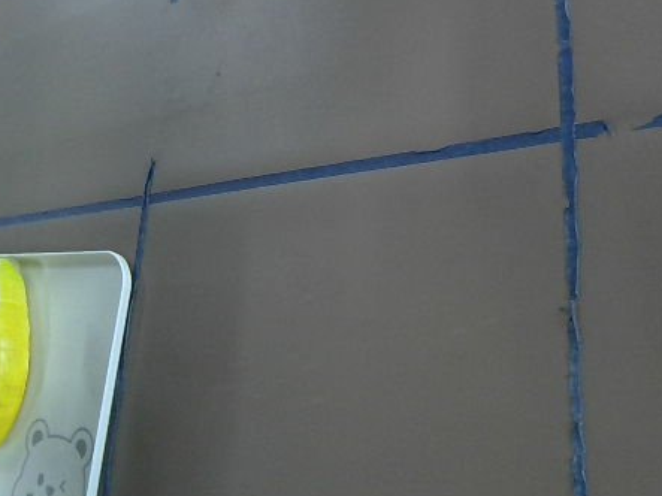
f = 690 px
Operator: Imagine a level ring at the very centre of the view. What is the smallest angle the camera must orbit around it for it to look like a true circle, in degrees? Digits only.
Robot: 39
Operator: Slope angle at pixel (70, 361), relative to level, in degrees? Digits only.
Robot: 1
